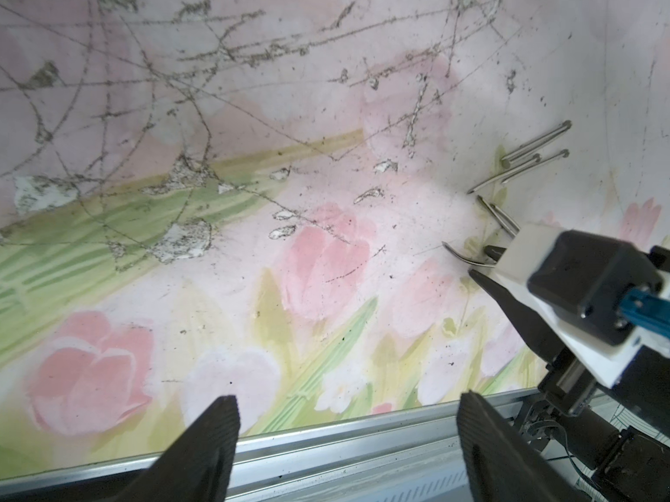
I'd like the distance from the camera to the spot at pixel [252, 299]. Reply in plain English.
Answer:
Seen from the camera, the spot at pixel [252, 299] lies at a depth of 17.2 cm.
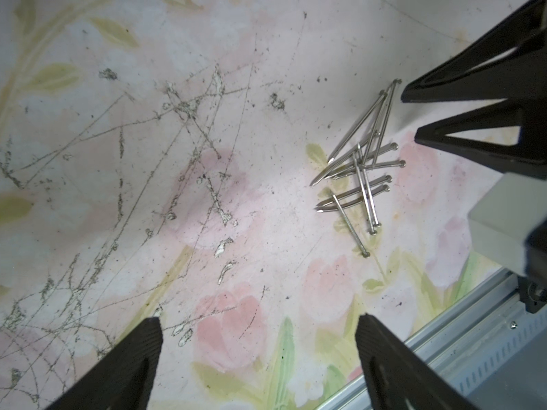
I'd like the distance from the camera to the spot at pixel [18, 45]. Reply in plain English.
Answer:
Seen from the camera, the spot at pixel [18, 45] lies at a depth of 11.6 cm.
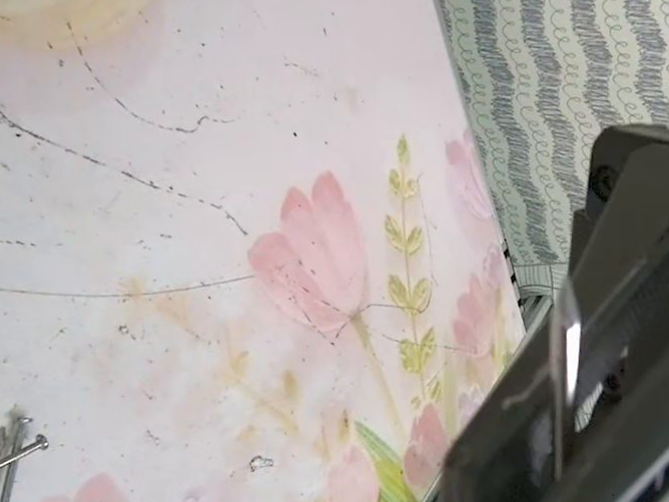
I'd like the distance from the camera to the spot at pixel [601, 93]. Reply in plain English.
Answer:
Seen from the camera, the spot at pixel [601, 93] lies at a depth of 64.6 cm.
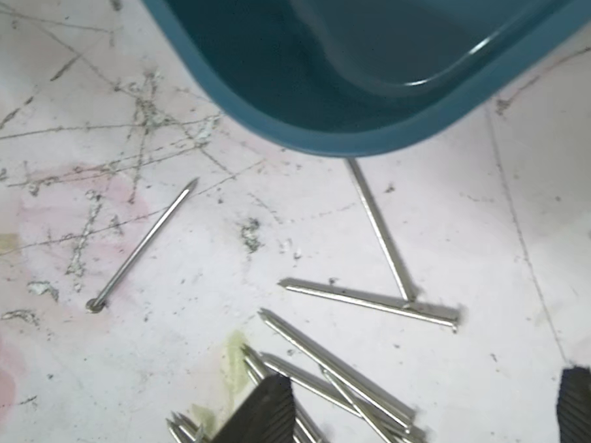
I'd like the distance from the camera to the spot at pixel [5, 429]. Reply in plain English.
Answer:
Seen from the camera, the spot at pixel [5, 429] lies at a depth of 27.8 cm.
